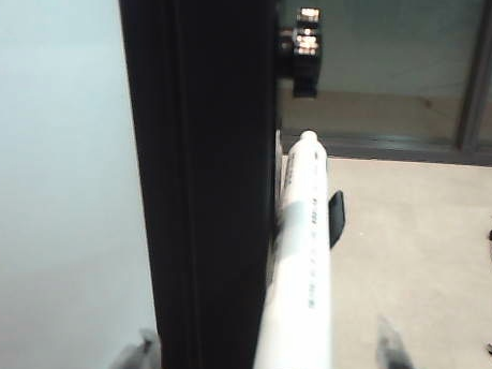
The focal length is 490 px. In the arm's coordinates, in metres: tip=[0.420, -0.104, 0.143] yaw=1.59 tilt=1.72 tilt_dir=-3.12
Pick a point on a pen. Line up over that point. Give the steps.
Pen: at (297, 278)
Going straight down, the gripper lands at: (269, 349)
Gap right in the picture ≈ 0.004 m
Gap up in the picture ≈ 0.017 m
Picture right, in the arm's axes = (cos(yaw), sin(yaw)) = (cos(1.59), sin(1.59)) = (-0.019, 1.000)
Picture up, in the arm's axes = (-sin(yaw), cos(yaw)) = (-1.000, -0.019)
Move = gap right * picture right + gap up * picture up = 0.004 * (-0.019, 1.000) + 0.017 * (-1.000, -0.019) = (-0.017, 0.004) m
Goal = tip + move = (0.420, -0.104) + (-0.017, 0.004) = (0.403, -0.100) m
Length of the move = sqrt((-0.017)^2 + 0.004^2) = 0.017 m
Already lined up (within 0.02 m)? 0.017 < 0.02, so yes
